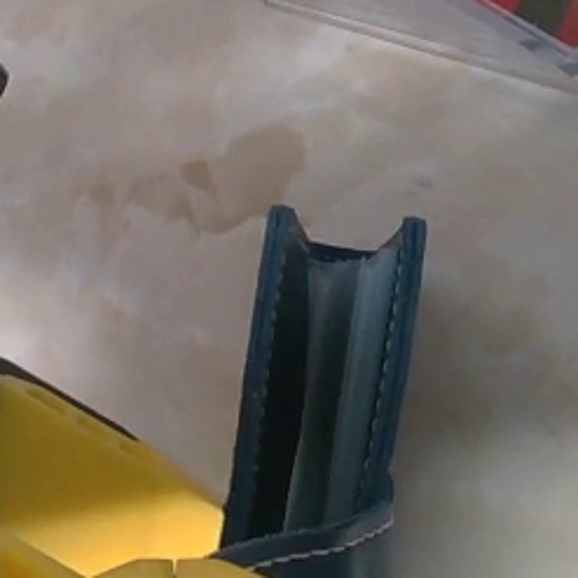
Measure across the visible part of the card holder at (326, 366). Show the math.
Physical size ~ 3.0 cm
Edges: (239, 405), (398, 420)
Size in the image = sqrt((398 - 239)**2 + (420 - 405)**2) = 160 px
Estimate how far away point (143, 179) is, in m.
0.262
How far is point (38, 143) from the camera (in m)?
0.297
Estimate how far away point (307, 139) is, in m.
0.226
